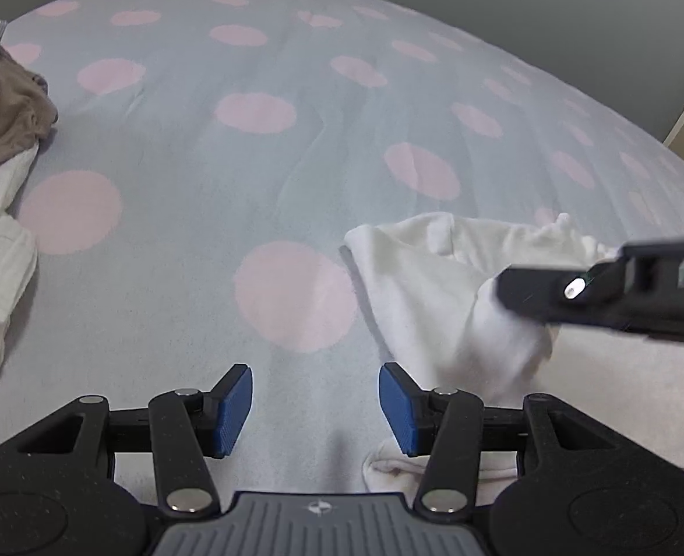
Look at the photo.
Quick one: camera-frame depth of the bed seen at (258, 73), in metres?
0.403m

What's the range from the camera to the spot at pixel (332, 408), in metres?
0.206m

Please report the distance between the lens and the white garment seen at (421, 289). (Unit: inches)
10.4in

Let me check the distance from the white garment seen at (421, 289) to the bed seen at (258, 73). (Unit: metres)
0.287m

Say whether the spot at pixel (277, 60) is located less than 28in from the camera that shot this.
yes

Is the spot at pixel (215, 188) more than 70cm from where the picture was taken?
no

